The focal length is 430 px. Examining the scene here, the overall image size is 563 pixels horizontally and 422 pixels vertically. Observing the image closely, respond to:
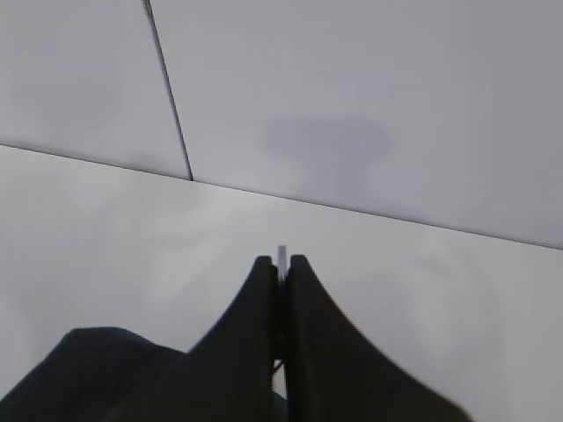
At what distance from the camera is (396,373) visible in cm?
6.8

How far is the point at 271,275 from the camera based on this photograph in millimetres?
103

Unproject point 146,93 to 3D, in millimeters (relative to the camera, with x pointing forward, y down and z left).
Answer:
(341, -80, 108)

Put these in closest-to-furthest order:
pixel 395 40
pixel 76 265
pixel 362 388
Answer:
pixel 362 388
pixel 395 40
pixel 76 265

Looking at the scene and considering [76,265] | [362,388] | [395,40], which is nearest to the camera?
[362,388]

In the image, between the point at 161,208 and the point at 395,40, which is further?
the point at 161,208

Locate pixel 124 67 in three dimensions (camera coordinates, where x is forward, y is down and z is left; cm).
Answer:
(32.3, -9.5, 11.8)

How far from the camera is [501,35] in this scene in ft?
0.804

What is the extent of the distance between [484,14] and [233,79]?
0.162 metres

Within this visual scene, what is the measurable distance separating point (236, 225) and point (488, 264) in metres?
0.219

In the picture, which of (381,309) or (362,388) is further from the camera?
(381,309)

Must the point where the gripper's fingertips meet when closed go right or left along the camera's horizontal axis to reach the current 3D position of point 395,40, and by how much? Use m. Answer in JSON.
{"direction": "right", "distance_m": 0.068}

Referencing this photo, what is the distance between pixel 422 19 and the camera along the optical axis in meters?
0.247

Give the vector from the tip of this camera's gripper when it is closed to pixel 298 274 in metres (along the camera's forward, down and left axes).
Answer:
(-0.018, -0.006, -0.005)

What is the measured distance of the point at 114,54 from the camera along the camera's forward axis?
31.5 cm

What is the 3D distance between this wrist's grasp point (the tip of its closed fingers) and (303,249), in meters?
0.256

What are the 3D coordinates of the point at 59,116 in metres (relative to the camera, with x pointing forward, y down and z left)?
(0.389, -0.071, 0.200)

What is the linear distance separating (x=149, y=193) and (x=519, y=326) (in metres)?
0.336

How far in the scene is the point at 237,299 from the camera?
9.3 centimetres

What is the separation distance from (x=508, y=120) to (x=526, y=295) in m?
0.148

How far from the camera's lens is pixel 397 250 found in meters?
0.375

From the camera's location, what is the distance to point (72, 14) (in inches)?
11.62

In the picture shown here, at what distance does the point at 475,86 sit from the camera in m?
0.274

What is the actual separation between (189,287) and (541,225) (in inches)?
12.03

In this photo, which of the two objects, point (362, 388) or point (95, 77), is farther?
point (95, 77)

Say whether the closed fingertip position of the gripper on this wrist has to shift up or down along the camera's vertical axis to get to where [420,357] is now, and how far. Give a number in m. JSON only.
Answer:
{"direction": "down", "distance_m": 0.093}

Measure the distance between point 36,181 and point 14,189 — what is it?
20 mm
